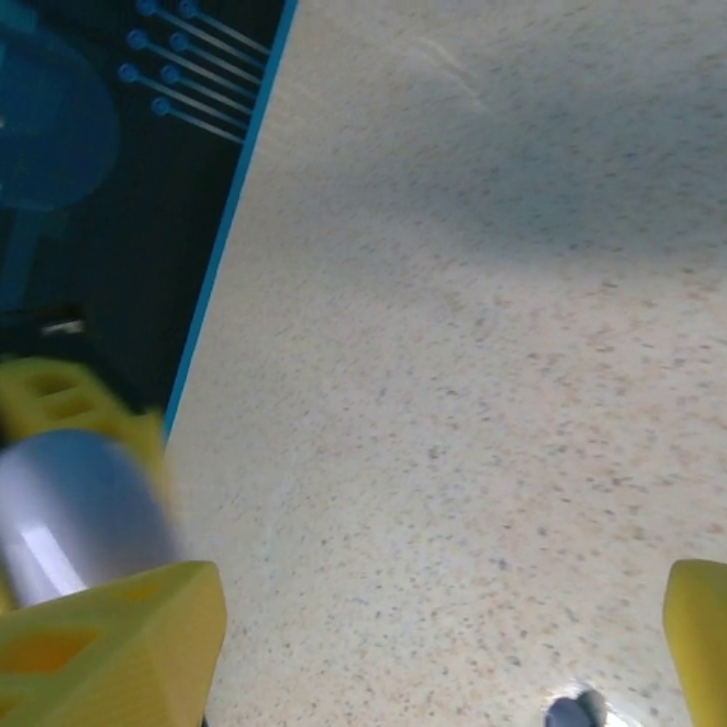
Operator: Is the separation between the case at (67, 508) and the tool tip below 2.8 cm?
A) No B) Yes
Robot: A
